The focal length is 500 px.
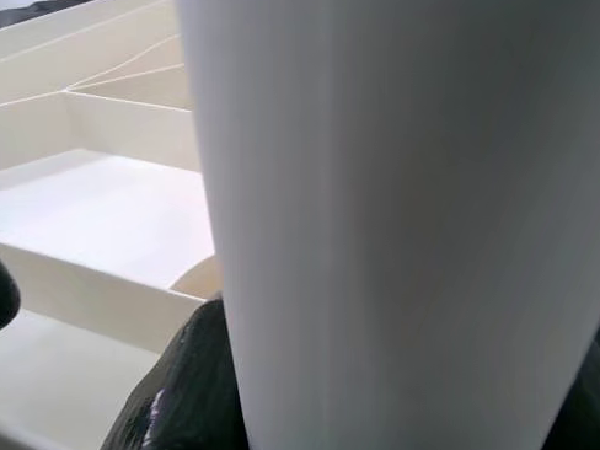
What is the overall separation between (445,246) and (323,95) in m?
0.02

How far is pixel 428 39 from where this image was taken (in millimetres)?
42

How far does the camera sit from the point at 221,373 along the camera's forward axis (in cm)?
6.2

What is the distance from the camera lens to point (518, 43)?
0.04 metres

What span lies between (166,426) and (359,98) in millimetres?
42

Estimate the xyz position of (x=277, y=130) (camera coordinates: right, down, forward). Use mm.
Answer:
(-2, -10, 51)

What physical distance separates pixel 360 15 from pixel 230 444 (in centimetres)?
4.8

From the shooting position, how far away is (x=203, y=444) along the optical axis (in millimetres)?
55

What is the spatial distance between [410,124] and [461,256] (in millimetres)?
15

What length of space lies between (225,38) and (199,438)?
0.04 meters

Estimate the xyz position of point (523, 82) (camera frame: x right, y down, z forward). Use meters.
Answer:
(0.020, -0.013, 0.043)

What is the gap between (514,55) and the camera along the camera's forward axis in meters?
0.04

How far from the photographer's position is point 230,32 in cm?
4.9

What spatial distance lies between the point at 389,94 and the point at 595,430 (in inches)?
1.79

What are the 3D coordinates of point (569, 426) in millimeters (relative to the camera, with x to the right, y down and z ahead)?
(32, 24, 55)

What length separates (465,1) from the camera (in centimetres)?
4.0

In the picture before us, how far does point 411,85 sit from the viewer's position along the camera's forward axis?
0.04m

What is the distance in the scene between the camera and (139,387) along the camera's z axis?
65 millimetres
